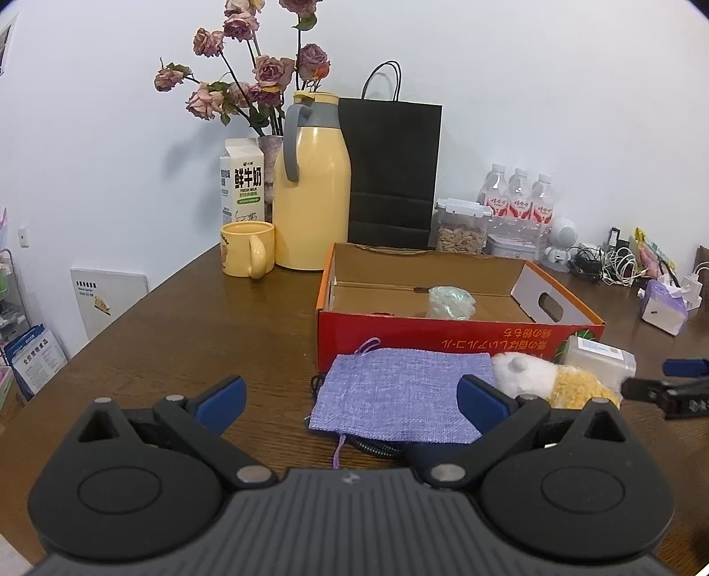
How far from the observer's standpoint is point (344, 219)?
0.59m

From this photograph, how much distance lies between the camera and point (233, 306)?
44.4 cm

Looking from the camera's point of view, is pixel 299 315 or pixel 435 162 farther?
pixel 435 162

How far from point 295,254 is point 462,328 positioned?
0.35 metres

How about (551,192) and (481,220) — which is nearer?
(481,220)

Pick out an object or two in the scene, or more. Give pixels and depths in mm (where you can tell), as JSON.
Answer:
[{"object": "brown tabletop", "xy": [199, 336], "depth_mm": 370}, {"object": "dried roses", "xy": [248, 71]}, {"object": "white wall", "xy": [531, 89], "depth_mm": 608}, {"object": "black paper bag", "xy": [392, 173], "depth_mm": 638}]

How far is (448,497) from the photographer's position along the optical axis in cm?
5.2

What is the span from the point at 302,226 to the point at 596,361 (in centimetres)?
47.4

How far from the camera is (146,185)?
79.4cm

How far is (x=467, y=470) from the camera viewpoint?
6.0 centimetres

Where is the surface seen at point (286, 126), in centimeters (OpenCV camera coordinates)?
(-10.0, -25.7, 44.9)

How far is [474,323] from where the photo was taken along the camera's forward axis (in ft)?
0.97

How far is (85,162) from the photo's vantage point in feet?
2.51

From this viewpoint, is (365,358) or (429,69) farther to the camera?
(429,69)

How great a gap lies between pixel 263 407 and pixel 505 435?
0.24 meters

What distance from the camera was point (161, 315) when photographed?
15.91 inches

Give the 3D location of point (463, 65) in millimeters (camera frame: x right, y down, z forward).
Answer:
(261, -542, 609)

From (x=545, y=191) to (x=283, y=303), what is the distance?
2.203ft
